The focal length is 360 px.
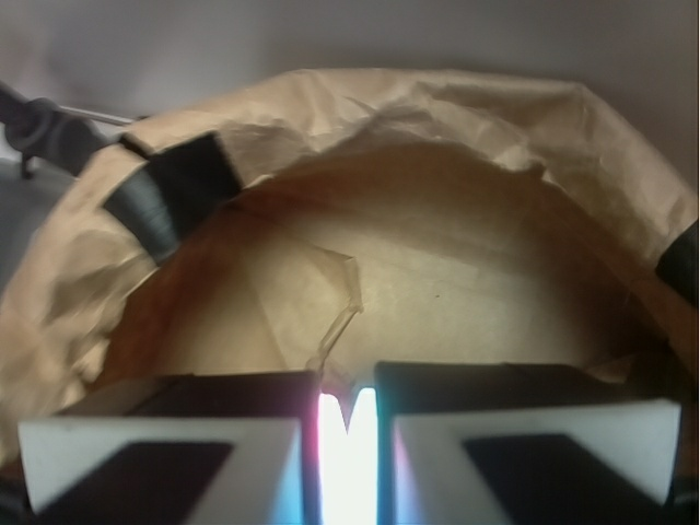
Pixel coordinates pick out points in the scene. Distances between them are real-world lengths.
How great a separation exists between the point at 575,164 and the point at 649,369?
0.118 meters

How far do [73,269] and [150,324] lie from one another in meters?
0.099

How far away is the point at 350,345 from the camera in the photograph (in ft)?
0.608

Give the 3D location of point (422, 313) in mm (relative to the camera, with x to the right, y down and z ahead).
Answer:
(46, 23, 183)

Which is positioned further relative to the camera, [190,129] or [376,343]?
[376,343]

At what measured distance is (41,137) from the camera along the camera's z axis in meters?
0.221

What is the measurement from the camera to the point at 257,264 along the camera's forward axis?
0.656 ft

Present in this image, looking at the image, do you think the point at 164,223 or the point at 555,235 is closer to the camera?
the point at 164,223

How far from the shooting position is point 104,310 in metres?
0.111

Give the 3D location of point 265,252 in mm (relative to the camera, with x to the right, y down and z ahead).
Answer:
(-37, -9, 201)

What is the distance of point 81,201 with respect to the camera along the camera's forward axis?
9.8 cm

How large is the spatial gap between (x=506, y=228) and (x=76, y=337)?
7.15 inches

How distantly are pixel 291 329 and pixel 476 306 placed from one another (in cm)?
9.5

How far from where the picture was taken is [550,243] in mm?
169

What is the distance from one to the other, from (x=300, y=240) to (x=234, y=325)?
5.8 cm

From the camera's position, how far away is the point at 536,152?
4.62 inches

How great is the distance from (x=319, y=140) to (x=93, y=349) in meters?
0.097

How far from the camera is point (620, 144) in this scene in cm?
9.6

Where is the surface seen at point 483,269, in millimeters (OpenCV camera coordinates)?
(76, 1, 180)

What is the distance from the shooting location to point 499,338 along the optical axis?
17.5 centimetres
